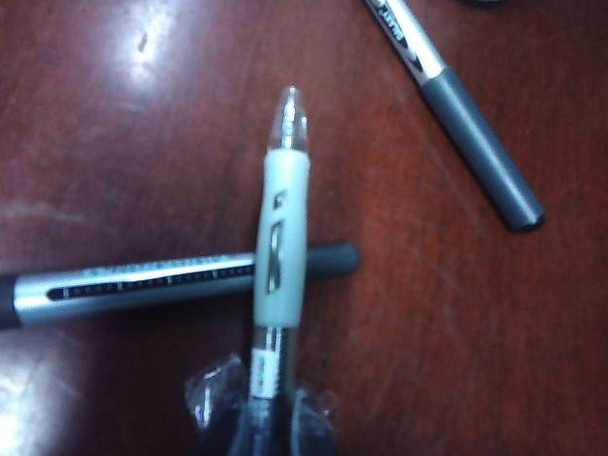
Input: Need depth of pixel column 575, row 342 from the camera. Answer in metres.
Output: 0.15 m.
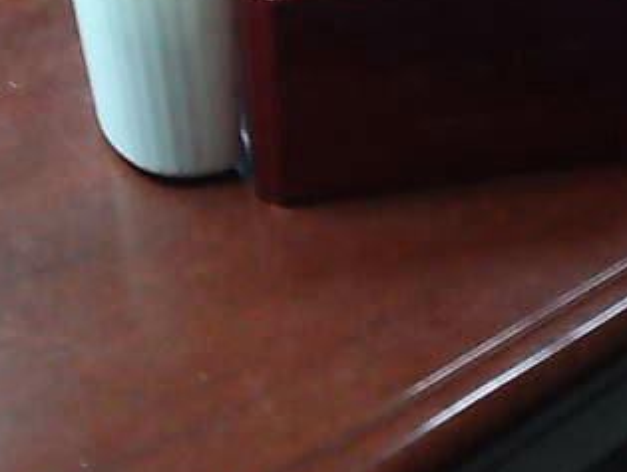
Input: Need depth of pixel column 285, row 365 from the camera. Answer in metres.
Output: 0.26 m.
